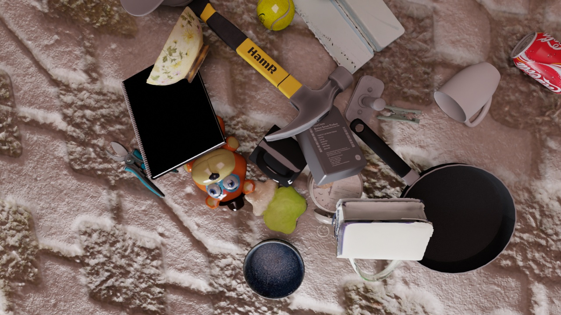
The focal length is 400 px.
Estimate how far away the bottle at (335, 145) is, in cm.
69.3
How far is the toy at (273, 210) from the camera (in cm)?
75.4
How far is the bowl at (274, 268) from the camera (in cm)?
76.3
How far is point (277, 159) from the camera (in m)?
0.666
